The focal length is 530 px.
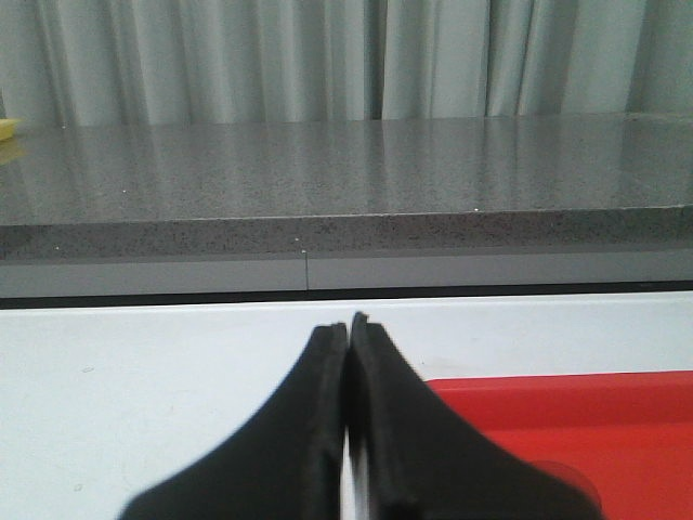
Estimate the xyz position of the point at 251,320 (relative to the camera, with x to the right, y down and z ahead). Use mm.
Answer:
(-98, 86, 544)

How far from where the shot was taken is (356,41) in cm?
106.6

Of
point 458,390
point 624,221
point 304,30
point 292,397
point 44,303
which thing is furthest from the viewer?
point 304,30

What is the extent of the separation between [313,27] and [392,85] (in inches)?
7.76

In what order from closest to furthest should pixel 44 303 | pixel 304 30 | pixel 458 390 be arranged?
1. pixel 458 390
2. pixel 44 303
3. pixel 304 30

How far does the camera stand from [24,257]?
0.56 m

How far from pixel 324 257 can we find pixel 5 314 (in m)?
0.35

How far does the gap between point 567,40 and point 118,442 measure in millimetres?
1110

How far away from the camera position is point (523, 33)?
106.8 cm

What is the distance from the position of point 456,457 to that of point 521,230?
50.6 cm

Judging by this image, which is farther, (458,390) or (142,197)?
(142,197)

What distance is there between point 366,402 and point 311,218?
1.497ft

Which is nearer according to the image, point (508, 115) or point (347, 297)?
point (347, 297)

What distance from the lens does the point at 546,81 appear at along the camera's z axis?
3.680ft

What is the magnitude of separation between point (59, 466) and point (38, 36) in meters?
0.99

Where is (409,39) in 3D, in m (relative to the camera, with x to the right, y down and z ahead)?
(0.126, -0.398, 1.080)

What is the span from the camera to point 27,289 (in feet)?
1.89

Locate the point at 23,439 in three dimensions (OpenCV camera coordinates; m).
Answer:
(-0.238, 0.149, 0.393)

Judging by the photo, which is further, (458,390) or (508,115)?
(508,115)

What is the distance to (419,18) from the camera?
1076 millimetres

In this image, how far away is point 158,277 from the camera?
57.5 centimetres

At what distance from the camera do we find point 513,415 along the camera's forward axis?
382mm

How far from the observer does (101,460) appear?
0.37 metres
